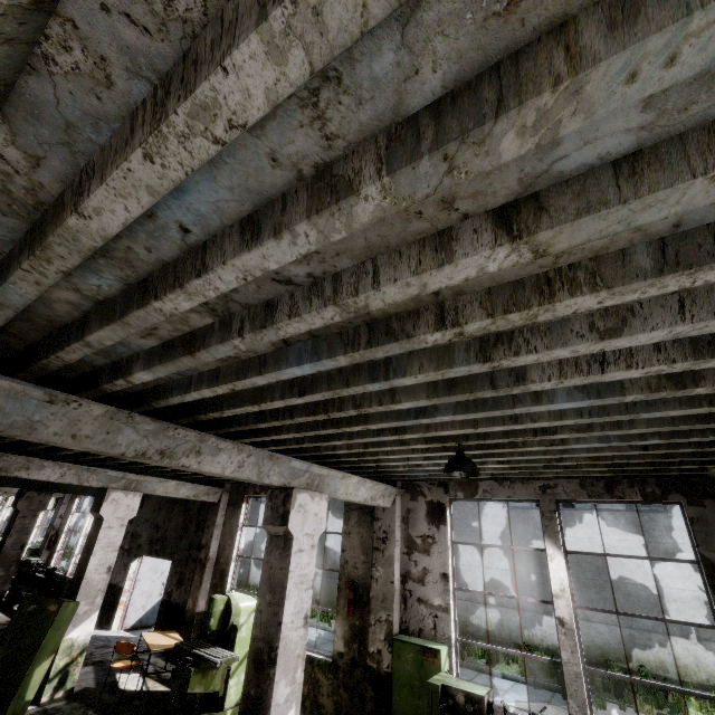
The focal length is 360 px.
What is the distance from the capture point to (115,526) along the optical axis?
845cm

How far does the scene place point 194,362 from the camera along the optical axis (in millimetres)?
2793

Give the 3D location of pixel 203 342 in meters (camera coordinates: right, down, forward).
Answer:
(-1.11, -0.11, 2.58)

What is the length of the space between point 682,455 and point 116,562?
16562 mm

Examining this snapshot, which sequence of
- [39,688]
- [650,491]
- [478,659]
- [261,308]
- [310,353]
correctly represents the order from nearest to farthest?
[261,308] < [310,353] < [650,491] < [39,688] < [478,659]

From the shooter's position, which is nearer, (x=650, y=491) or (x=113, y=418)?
(x=113, y=418)

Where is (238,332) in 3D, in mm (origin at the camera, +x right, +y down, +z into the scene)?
(-789, -167, 2371)

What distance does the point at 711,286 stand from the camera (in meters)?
1.85

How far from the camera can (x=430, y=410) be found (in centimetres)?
366

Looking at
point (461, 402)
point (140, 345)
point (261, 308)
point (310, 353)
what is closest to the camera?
point (261, 308)

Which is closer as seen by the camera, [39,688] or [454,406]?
[454,406]

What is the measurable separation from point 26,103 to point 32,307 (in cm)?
180

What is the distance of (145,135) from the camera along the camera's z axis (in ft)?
3.86

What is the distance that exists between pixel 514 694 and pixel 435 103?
1320 cm

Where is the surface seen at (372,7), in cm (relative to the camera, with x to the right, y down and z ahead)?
(4, -82, 84)

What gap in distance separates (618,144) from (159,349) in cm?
310

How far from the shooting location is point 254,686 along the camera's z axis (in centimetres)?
454

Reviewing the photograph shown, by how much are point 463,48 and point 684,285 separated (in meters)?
1.43

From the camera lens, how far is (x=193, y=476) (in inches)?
394

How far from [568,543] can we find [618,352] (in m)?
15.0

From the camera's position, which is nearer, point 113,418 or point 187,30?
point 187,30

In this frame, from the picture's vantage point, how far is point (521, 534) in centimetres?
1484

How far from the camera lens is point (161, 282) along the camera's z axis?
6.60ft
